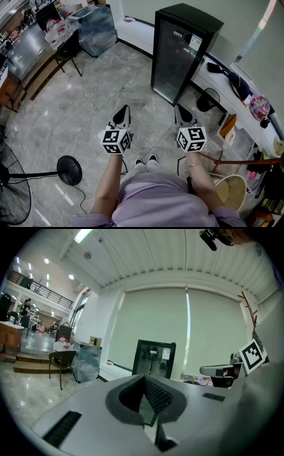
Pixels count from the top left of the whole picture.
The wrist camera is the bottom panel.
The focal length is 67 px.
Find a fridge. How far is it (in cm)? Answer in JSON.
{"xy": [154, 360], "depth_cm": 62.5}
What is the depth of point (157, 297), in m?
1.432
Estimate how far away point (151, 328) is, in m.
1.359
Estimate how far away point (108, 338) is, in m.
1.592
